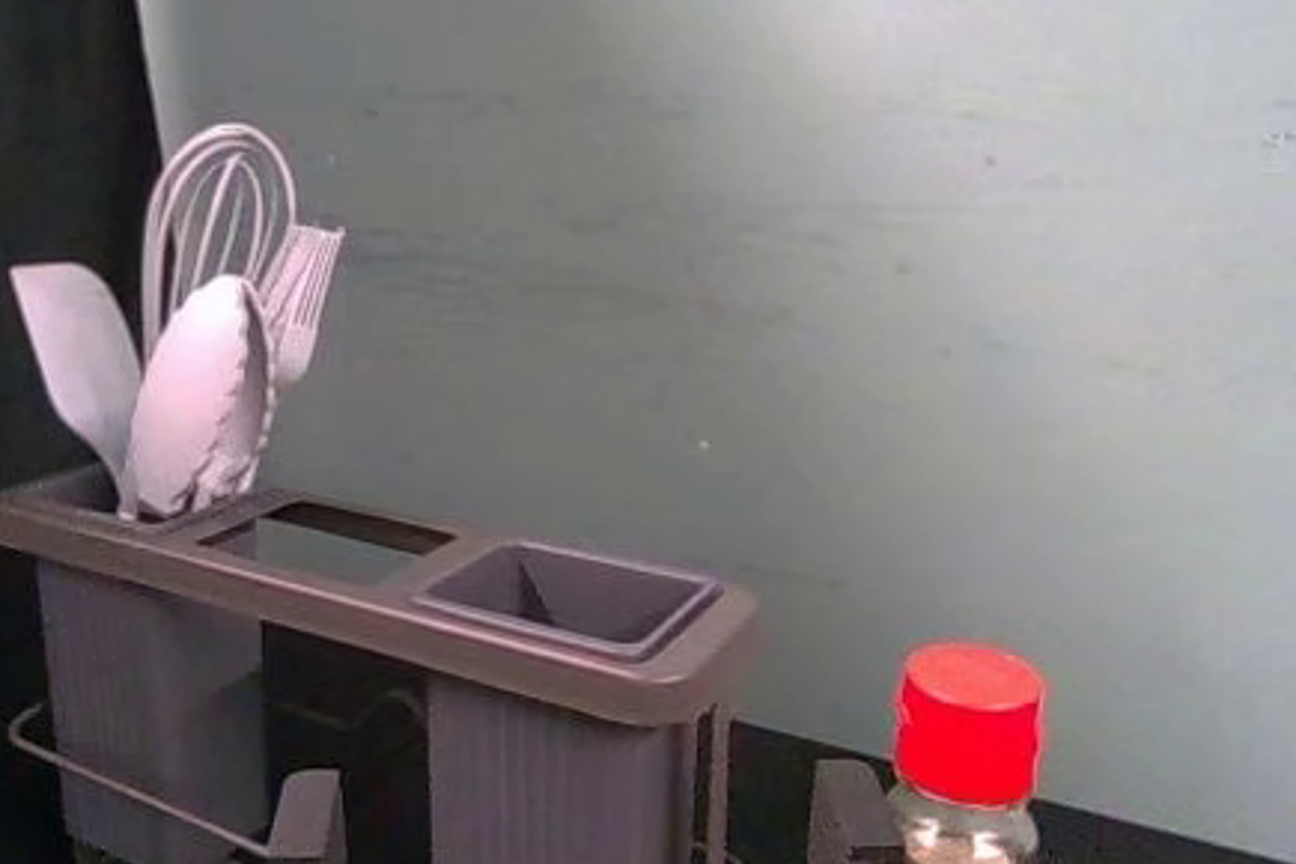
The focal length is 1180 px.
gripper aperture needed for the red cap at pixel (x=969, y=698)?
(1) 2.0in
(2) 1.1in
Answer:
2
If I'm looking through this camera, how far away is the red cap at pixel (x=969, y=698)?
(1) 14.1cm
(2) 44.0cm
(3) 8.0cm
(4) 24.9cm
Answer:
4
